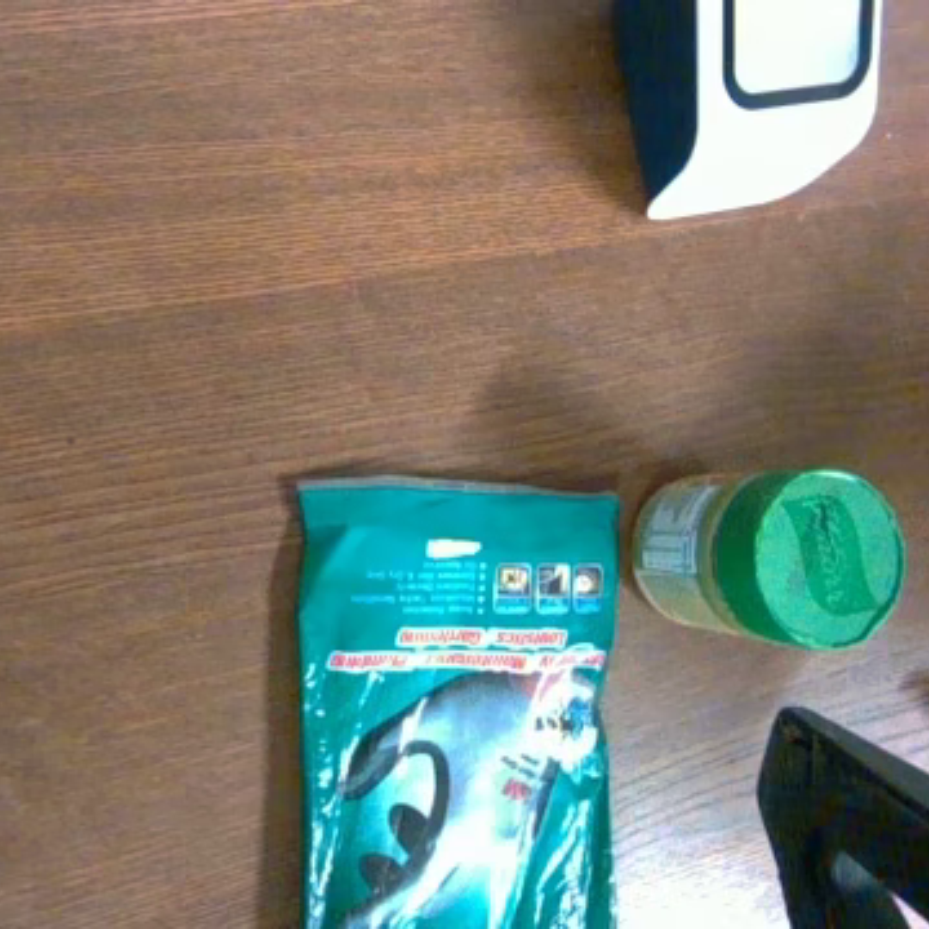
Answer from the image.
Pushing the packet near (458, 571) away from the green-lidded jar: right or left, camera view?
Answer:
left
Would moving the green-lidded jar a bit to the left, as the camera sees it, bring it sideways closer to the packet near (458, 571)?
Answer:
yes
